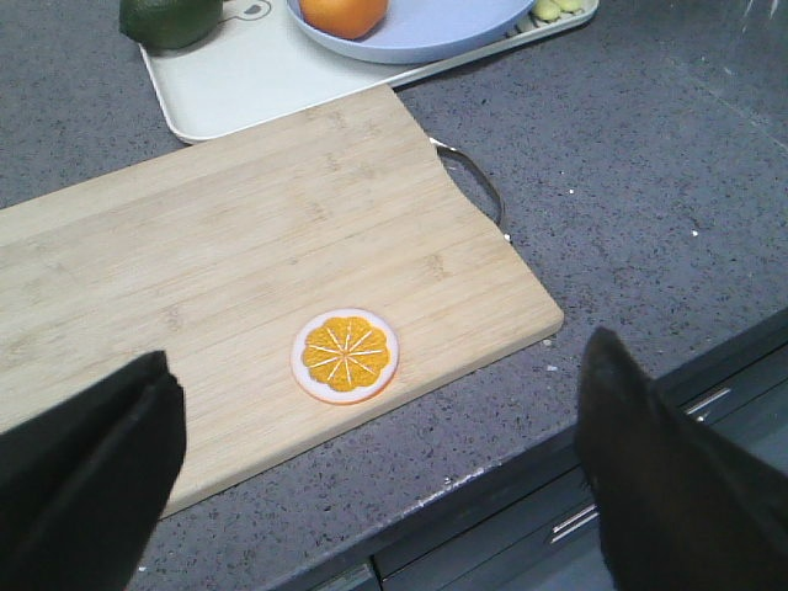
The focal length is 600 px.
The cream-white tray at (259, 70) and the orange slice at (346, 350) sit about 11.4in from each other.
Between the orange slice at (346, 350) and the plate at (420, 31), the one more in the foreground is the orange slice.
Edge to edge, the orange slice at (346, 350) spans 2.3in.
The camera sees the cream-white tray at (259, 70) at a depth of 20.0in.
